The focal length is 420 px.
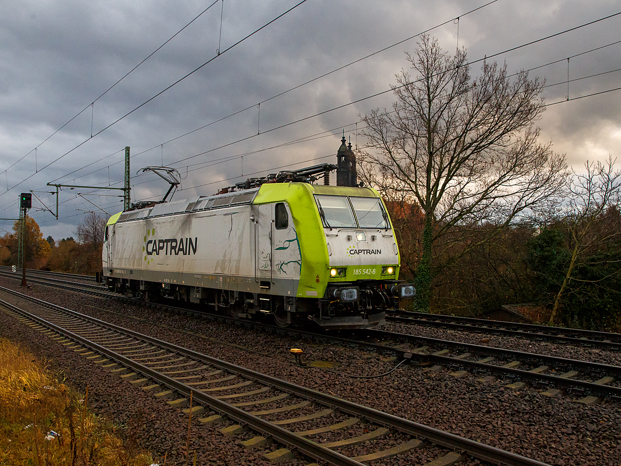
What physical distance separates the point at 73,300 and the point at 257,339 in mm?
13713

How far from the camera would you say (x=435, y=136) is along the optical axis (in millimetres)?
16865

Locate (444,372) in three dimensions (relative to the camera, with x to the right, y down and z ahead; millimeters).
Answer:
(2351, 2446, 7397)

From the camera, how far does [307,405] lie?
609 centimetres

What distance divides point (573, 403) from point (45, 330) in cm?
1344

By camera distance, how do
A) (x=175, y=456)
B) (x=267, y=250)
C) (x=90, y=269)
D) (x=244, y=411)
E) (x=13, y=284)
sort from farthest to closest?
(x=90, y=269)
(x=13, y=284)
(x=267, y=250)
(x=244, y=411)
(x=175, y=456)

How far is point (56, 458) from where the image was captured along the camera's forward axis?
161 inches

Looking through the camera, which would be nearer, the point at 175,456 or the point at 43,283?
the point at 175,456

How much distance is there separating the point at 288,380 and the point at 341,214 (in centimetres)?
422

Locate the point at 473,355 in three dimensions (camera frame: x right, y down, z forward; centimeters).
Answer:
(329, 248, 858)

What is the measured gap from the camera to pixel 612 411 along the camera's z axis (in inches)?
225

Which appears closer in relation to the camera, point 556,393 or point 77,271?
point 556,393

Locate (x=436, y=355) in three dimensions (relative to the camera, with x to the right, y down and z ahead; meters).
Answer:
(2.40, 2.34, 8.07)

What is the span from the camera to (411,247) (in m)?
19.3

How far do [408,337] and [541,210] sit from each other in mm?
9748

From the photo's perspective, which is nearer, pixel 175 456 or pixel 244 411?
pixel 175 456

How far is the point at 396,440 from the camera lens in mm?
4995

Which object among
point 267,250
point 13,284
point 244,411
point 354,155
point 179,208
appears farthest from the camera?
point 13,284

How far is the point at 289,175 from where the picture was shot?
11090mm

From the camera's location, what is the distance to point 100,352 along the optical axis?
946cm

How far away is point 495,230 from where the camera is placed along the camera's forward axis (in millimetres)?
16870

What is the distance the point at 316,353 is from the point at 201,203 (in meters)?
6.80

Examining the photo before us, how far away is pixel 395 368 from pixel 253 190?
602 cm
